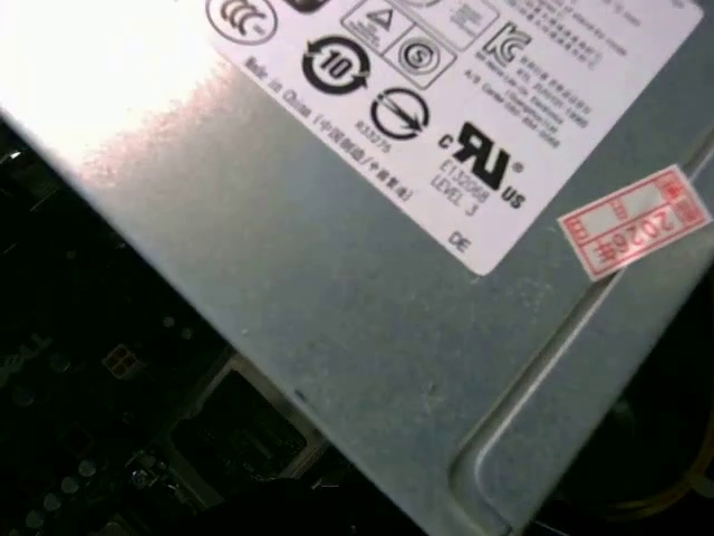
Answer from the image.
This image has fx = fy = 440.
**How far is the grey power supply at pixel (368, 290) from me, looking through this camera? Measure in cm. Digits only.**
4.0

**How far does point (358, 174) lie from the point of view of this shot? Measure in cm. Digits only.**
4.2

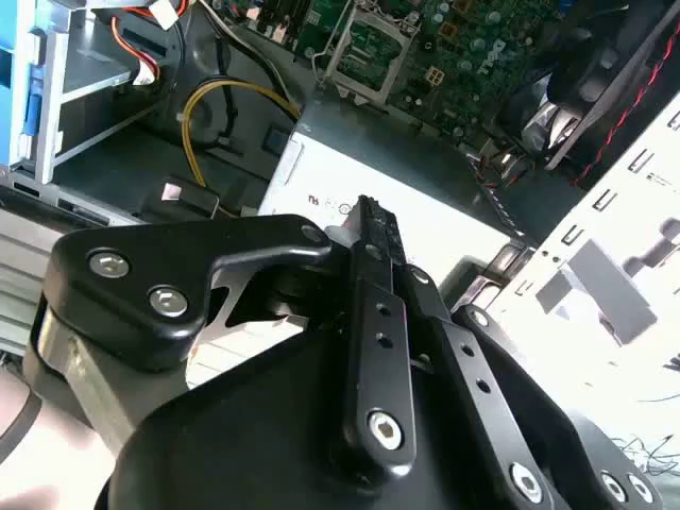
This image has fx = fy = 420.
**How far is point (308, 249) from me, looking through this camera? Measure in cm. Digits only.**
11.0

**How far does point (231, 130) lie from the point of view of this shot? Measure in cm. Digits only.**
35.6

